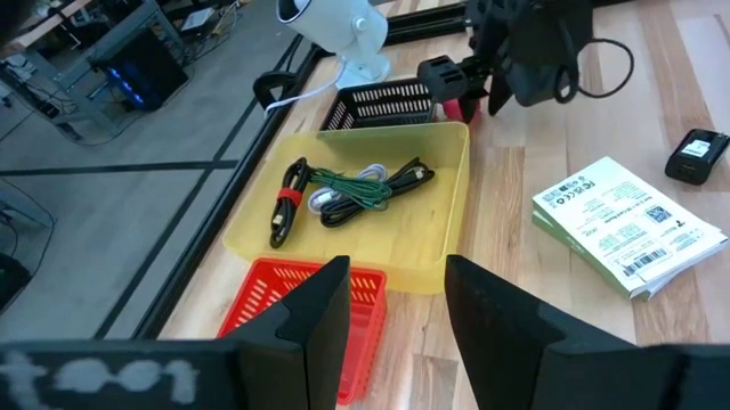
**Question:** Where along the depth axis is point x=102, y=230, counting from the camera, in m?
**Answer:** 2.15m

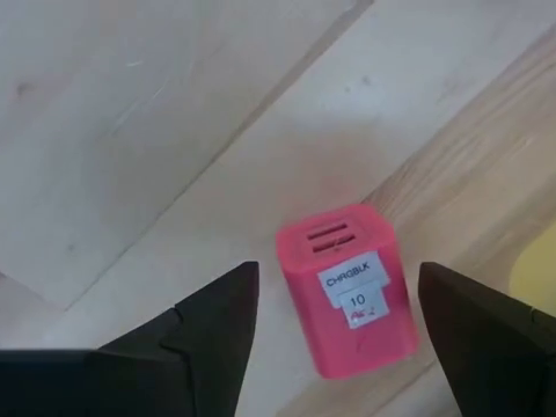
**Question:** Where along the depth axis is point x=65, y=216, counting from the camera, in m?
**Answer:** 0.12m

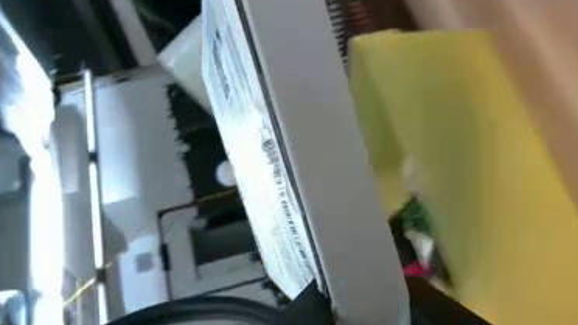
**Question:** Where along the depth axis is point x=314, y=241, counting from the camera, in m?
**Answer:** 0.08m

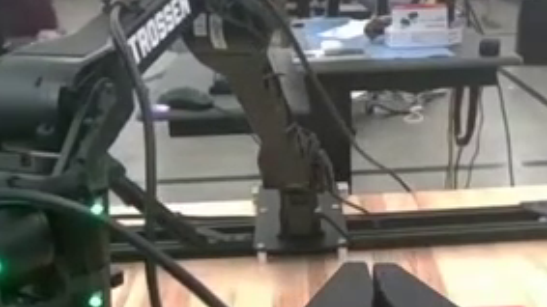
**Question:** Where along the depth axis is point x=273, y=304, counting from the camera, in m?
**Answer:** 0.73m

